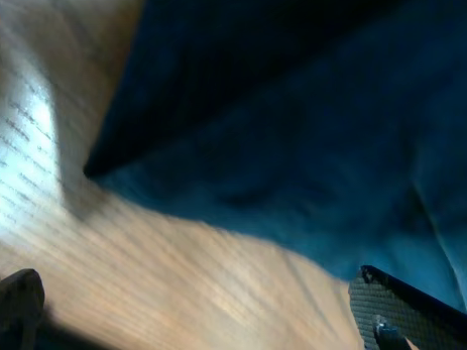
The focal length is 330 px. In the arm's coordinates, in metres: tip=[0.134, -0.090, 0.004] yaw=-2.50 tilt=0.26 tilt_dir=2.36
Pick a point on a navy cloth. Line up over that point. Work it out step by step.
Navy cloth: at (310, 127)
Going straight down, the gripper lands at: (192, 230)
Gap right in the picture ≈ 0.031 m
Gap up in the picture ≈ 0.041 m
Picture right, in the arm's axes = (cos(yaw), sin(yaw)) = (cos(-2.50), sin(-2.50)) = (-0.801, -0.598)
Picture up, in the arm's axes = (-sin(yaw), cos(yaw)) = (0.598, -0.801)
Move = gap right × picture right + gap up × picture up = 0.031 × (-0.801, -0.598) + 0.041 × (0.598, -0.801) = (0.000, -0.051) m
Goal = tip + move = (0.134, -0.090) + (0.000, -0.051) = (0.134, -0.141) m
Distance to move = √(0.000² + (-0.051)²) = 0.051 m
Lined up before the move (within 0.02 m)? 0.051 ≥ 0.02, so no
